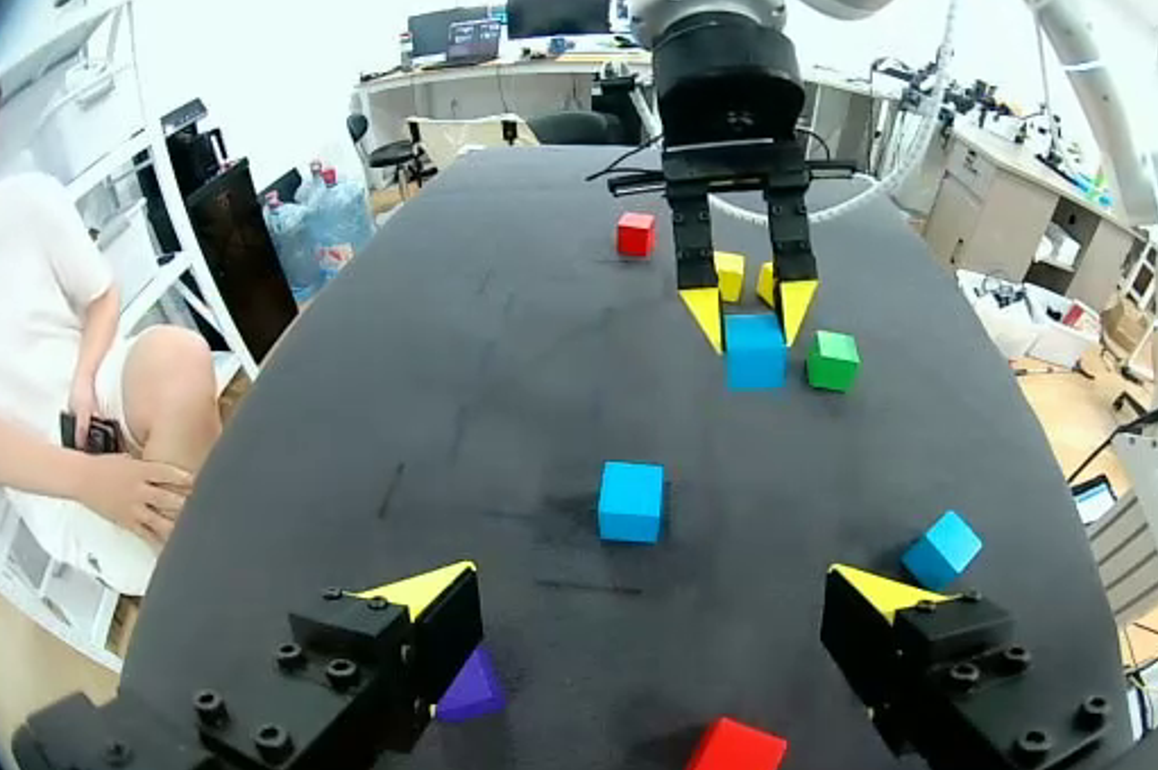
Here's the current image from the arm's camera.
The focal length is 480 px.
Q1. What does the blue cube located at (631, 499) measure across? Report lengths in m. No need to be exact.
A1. Around 0.03 m.

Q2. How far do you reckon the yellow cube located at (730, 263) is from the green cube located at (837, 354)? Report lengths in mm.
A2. Around 125 mm.

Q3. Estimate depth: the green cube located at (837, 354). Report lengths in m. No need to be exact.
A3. Around 0.31 m.

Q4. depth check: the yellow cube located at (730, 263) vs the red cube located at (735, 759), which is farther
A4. The yellow cube.

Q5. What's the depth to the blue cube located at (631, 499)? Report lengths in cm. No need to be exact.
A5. Around 23 cm.

